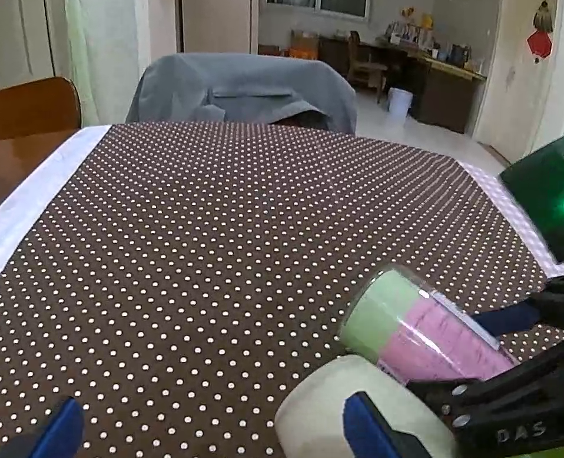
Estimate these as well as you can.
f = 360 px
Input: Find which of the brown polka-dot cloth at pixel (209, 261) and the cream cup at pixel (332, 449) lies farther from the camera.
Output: The brown polka-dot cloth.
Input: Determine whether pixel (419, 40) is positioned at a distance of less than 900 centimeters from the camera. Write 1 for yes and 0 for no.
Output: 1
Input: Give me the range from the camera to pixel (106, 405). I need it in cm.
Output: 18.2 centimeters.
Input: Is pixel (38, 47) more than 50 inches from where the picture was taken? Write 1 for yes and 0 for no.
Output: 1
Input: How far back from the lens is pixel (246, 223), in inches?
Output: 14.0 inches.
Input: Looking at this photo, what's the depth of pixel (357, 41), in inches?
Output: 153.3 inches.
